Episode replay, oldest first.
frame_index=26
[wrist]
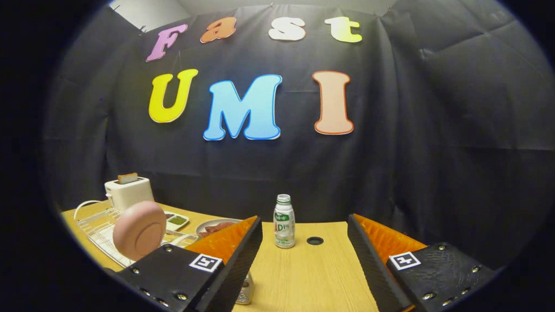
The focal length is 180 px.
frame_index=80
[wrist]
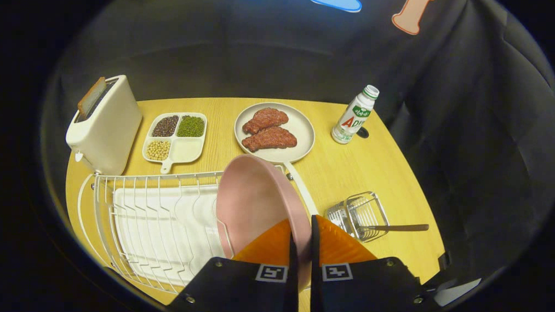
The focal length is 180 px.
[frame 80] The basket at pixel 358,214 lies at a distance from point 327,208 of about 7.8 cm.
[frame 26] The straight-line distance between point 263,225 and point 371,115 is 67.9 cm.
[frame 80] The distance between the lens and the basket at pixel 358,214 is 35.6 cm.
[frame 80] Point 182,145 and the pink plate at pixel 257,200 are 27.4 cm apart.
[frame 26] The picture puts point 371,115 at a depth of 65.8 cm.
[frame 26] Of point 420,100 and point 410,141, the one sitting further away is point 410,141.
